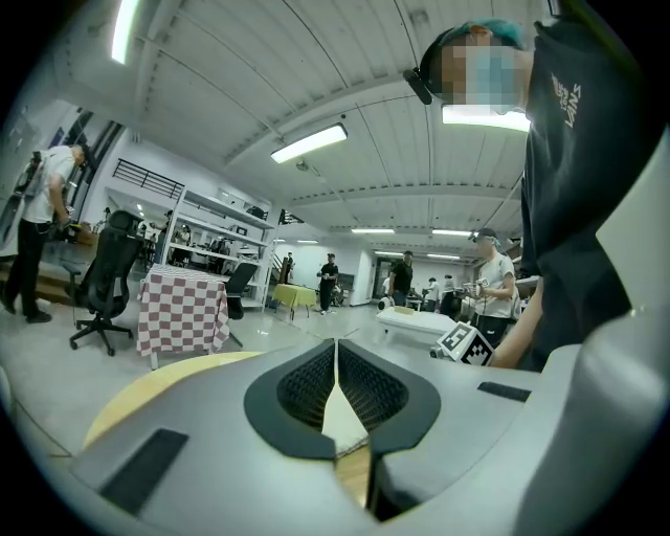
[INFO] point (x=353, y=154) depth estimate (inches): 86.9
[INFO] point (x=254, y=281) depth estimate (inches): 134.3
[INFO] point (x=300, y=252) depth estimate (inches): 231.4
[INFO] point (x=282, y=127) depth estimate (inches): 62.4
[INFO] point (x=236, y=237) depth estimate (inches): 102.6
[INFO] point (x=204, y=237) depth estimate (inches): 237.4
